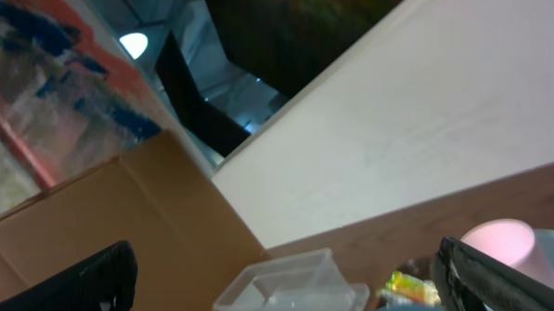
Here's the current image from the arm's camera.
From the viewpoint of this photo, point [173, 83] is 110 cm away.
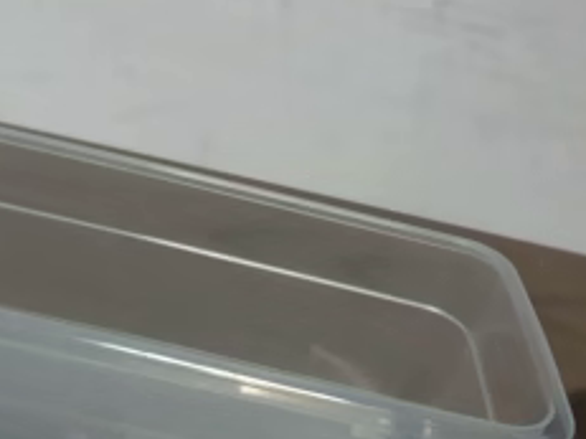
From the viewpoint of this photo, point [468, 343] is 34 cm away.
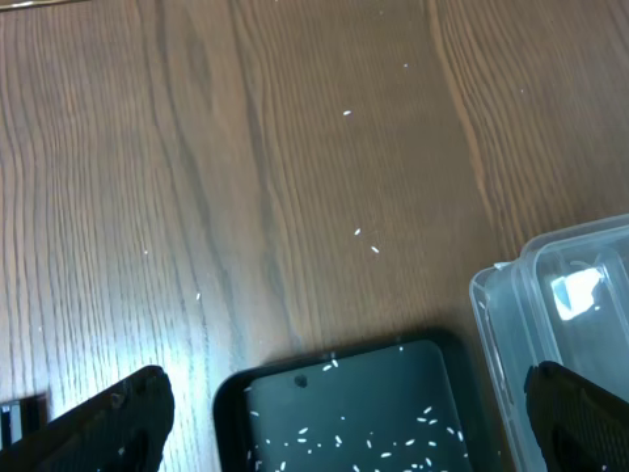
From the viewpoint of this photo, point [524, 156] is 38 cm away.
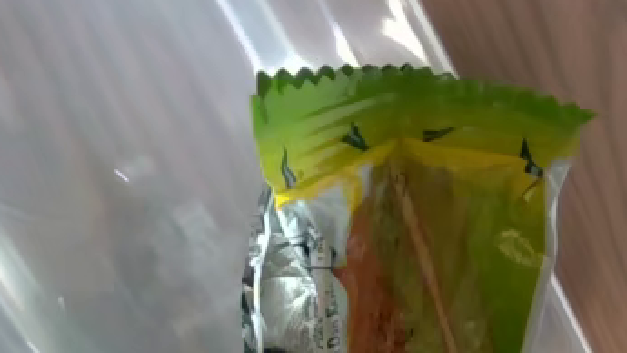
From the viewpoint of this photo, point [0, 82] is 20 cm away.
